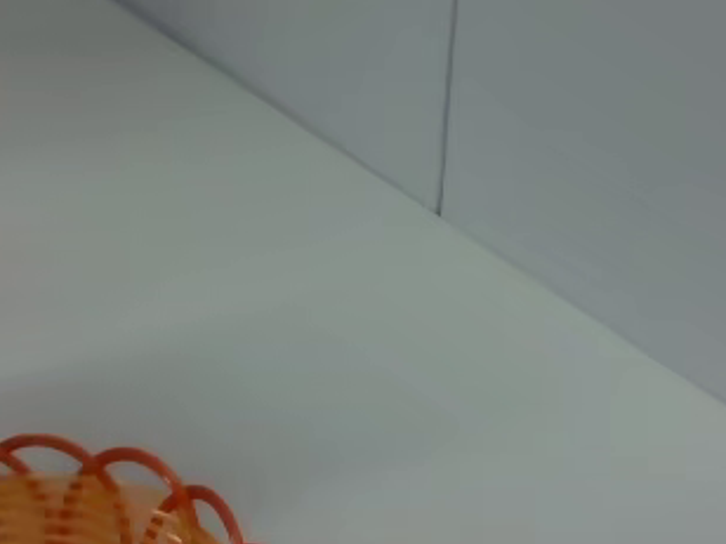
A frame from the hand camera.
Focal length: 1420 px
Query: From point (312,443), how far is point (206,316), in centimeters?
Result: 9.2 cm
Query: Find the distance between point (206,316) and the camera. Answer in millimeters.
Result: 559 mm
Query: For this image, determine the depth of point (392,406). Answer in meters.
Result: 0.511 m
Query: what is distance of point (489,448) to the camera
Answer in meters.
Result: 0.492 m
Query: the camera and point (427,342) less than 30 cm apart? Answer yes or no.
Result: no
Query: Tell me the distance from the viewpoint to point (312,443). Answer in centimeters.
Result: 48.9 cm
